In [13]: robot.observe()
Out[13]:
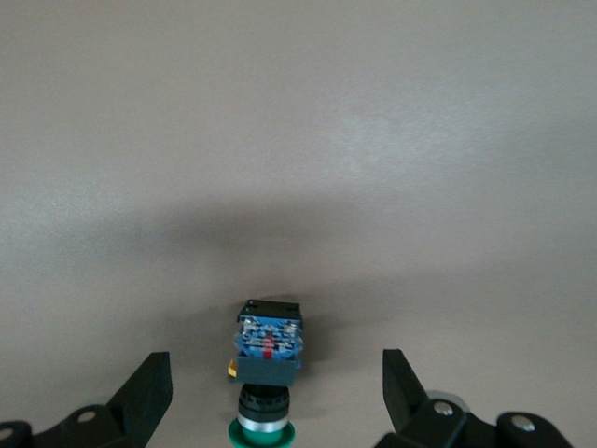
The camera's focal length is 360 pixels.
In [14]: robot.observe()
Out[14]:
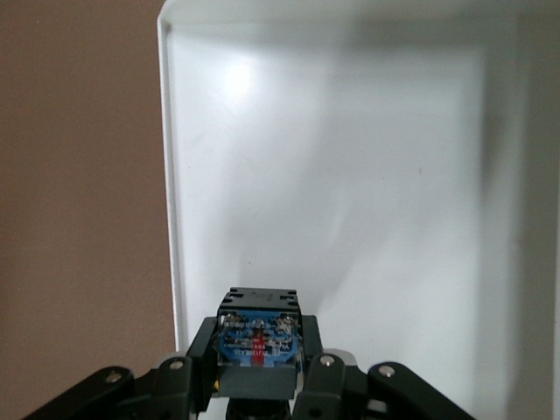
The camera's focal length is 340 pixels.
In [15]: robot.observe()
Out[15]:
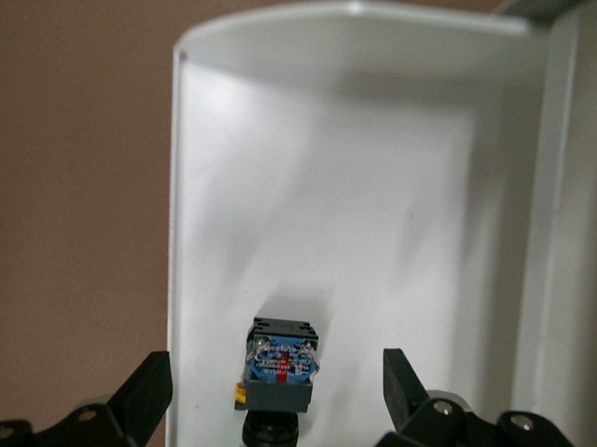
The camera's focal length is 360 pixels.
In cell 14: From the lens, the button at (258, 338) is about 137 mm away.
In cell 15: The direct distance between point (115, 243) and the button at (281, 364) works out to 166 mm.
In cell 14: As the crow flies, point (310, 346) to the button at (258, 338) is 21 mm.
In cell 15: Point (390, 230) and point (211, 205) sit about 102 mm from each other.
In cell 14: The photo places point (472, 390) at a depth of 191 mm.
